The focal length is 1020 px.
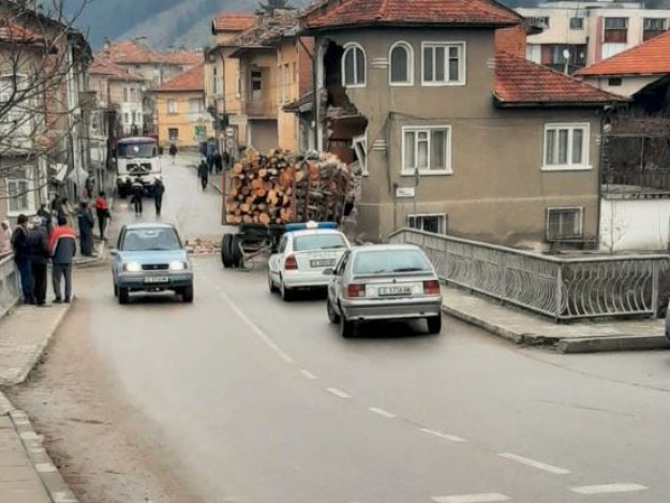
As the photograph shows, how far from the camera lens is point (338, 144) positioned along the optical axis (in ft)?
133

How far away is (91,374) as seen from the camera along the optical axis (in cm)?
1439

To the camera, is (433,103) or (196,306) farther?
(433,103)

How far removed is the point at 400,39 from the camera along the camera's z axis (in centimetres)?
3648

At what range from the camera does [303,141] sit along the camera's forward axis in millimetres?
46854

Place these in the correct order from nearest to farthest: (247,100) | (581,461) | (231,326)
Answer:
(581,461) → (231,326) → (247,100)

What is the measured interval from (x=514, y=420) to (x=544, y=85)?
30.2m

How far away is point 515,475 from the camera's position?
334 inches

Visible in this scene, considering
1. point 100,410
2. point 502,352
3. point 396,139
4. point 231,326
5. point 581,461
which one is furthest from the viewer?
point 396,139

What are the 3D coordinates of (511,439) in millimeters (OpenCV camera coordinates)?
(1710, 1814, 9940)

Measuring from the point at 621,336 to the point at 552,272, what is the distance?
1968 mm

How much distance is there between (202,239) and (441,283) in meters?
18.6

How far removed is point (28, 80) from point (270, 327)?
10535 millimetres

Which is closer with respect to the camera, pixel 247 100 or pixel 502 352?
pixel 502 352

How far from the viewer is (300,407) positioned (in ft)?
38.7

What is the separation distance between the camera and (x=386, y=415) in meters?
11.2

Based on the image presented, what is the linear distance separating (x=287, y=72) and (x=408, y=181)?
19.1 metres

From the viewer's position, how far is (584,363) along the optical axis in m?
15.2

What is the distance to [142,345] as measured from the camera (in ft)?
56.1

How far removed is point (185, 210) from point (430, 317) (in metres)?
35.9

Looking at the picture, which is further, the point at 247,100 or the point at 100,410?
the point at 247,100

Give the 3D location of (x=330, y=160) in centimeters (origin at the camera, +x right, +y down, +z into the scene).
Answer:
(-13, -278, 3120)

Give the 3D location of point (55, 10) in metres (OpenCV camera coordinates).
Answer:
(-2.68, -2.31, 9.71)
